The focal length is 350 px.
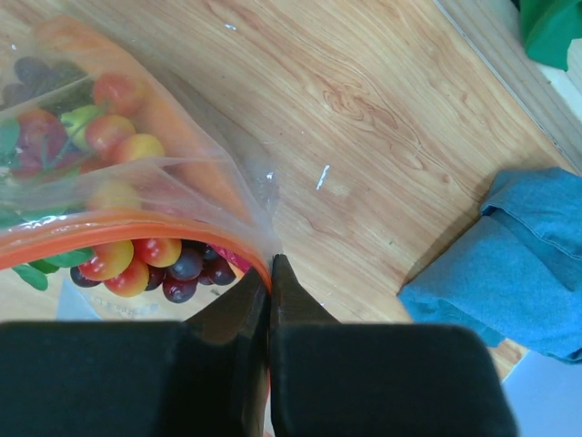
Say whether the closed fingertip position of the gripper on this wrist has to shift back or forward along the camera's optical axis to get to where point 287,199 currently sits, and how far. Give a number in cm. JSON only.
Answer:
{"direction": "forward", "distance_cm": 19.9}

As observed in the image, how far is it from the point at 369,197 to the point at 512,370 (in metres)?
0.335

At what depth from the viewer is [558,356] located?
1.260 feet

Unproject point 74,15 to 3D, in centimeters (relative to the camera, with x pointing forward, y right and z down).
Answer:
(27.5, -16.8, -15.8)

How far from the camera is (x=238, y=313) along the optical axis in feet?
0.274

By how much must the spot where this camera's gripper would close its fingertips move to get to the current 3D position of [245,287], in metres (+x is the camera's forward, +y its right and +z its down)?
(-0.045, -0.006, 0.001)

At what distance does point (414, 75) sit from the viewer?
0.338 meters

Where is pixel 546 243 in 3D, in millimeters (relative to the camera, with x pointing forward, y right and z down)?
(344, 254, 27)

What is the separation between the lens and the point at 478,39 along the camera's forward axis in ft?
1.064

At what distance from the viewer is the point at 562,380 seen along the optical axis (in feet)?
1.528

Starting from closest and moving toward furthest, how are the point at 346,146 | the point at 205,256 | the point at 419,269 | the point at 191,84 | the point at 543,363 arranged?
the point at 205,256 → the point at 191,84 → the point at 346,146 → the point at 419,269 → the point at 543,363

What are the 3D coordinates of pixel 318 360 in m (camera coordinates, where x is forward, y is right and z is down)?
(0.031, 0.003, 0.013)

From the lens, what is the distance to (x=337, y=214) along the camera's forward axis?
14.25 inches

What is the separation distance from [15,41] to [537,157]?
508 mm

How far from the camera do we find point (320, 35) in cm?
31.3

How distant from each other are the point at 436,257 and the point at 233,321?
1.206 feet

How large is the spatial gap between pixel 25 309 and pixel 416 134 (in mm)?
413

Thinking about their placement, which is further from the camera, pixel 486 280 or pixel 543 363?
pixel 543 363

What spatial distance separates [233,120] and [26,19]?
0.172 metres

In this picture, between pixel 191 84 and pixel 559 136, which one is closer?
pixel 191 84

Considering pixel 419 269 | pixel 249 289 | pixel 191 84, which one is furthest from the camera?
pixel 419 269

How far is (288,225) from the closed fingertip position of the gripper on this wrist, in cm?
20.6

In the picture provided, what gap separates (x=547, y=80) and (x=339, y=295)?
28.1cm

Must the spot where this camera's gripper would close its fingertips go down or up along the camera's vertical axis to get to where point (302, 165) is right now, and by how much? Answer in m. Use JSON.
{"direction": "up", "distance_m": 0.069}

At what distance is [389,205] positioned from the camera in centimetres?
37.0

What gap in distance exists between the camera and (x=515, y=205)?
347 mm
